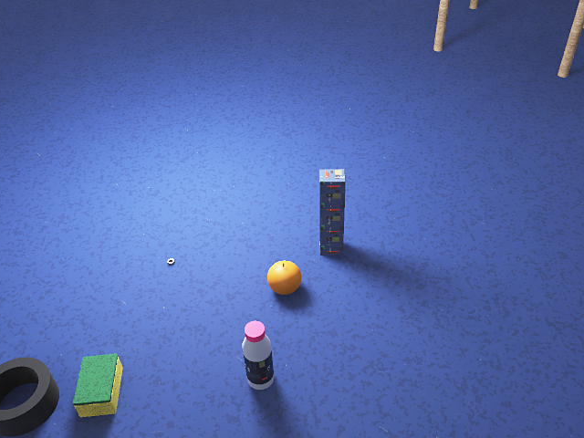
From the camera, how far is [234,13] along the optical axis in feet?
6.839

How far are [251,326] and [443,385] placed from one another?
1.081 ft

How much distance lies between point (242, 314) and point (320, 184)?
0.275m

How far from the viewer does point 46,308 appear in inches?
42.01

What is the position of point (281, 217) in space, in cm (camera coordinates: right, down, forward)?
(-2.3, -0.3, 123.5)

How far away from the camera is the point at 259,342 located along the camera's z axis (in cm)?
85.5

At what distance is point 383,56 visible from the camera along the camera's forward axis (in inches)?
70.47

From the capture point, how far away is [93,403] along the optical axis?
875mm

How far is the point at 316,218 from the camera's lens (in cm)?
122.9

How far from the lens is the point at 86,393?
883 mm

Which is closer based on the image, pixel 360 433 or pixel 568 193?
pixel 360 433

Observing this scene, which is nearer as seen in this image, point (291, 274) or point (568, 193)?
point (291, 274)

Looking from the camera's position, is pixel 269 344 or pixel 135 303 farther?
pixel 135 303

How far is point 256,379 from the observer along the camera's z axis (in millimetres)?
903

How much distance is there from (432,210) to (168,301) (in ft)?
1.930

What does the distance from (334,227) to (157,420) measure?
18.18 inches

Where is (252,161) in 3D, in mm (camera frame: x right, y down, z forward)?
(-97, -139, 1391)
